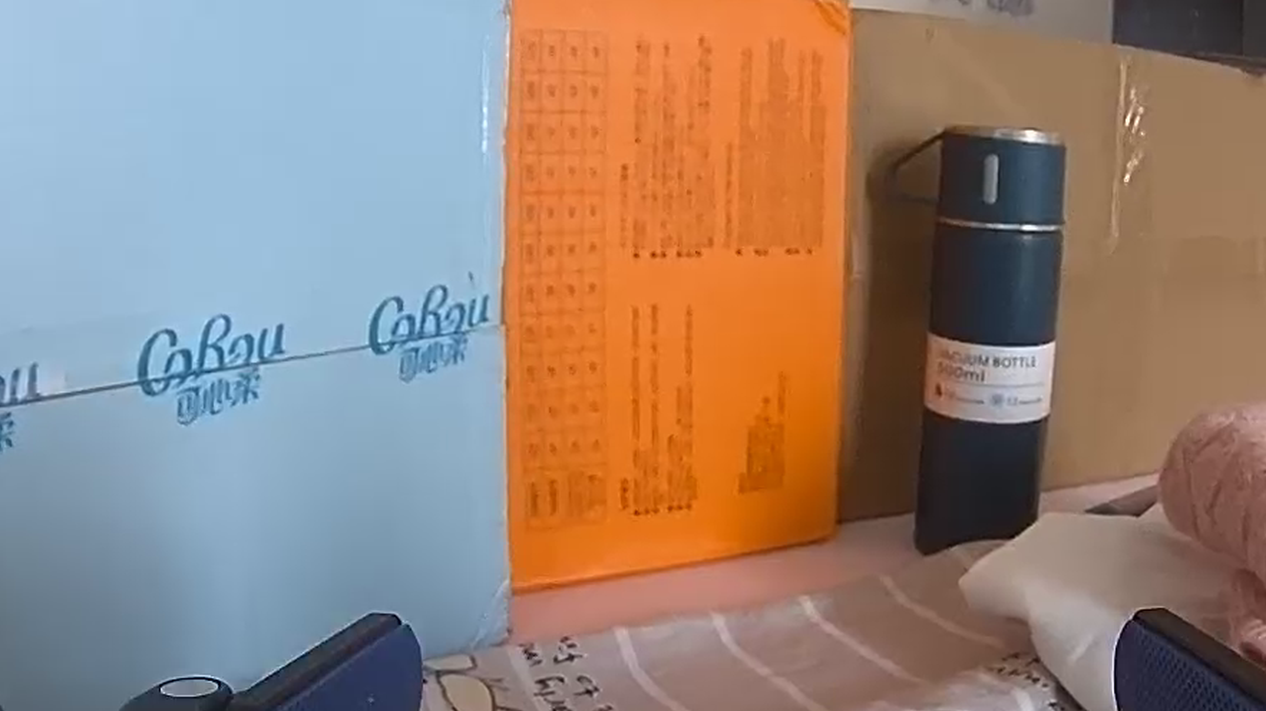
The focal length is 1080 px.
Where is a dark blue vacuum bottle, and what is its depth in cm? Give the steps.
Position in the image: (984, 334)
Endpoints: (977, 540), (1005, 130)
Span in pixels = sqrt((1005 - 977)^2 + (540 - 130)^2) = 411 px
Real span: about 20.9 cm
Depth = focal length * real span / span in pixels = 1080 * 20.9 / 411 = 54.9 cm
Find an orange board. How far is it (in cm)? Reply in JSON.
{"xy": [676, 291], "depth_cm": 50.4}
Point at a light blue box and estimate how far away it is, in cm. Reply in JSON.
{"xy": [52, 263], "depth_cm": 26.7}
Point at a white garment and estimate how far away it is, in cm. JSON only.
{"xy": [1084, 574], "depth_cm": 40.5}
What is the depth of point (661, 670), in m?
0.425
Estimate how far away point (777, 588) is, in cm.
51.6
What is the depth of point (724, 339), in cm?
52.2
